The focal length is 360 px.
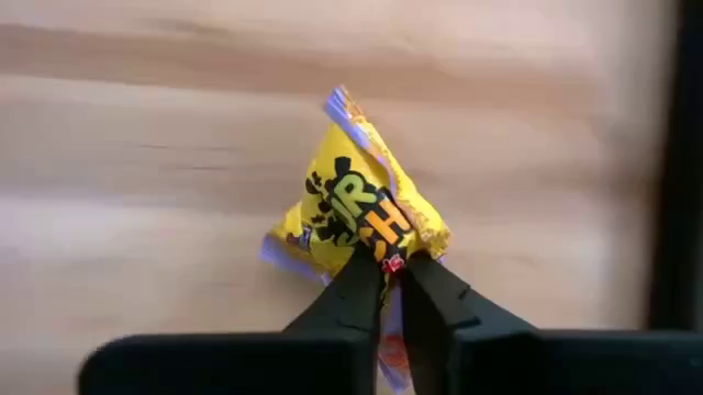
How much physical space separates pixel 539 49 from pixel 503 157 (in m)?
0.042

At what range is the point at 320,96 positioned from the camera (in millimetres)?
126

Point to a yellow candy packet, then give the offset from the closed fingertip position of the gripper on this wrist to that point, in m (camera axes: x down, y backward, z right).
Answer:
[357,219], offset (-0.013, 0.015, -0.011)

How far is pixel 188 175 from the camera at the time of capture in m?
0.124

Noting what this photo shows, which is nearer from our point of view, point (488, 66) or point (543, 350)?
point (543, 350)

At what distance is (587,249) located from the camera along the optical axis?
0.135 m

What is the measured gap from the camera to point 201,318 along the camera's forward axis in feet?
0.414

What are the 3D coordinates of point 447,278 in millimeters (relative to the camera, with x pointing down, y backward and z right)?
(18, -80, 20)

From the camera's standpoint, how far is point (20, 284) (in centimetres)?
12.2

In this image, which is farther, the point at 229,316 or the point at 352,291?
the point at 229,316

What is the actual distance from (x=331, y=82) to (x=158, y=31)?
0.202 feet

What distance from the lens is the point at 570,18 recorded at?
0.428 feet

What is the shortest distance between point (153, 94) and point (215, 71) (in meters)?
0.023

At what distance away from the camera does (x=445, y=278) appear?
8.0 cm

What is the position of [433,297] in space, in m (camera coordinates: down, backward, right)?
(0.020, -0.070, 0.015)

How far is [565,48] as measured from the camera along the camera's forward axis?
5.15 inches

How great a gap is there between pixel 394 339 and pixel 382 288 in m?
0.020

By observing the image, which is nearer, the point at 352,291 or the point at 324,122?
the point at 352,291
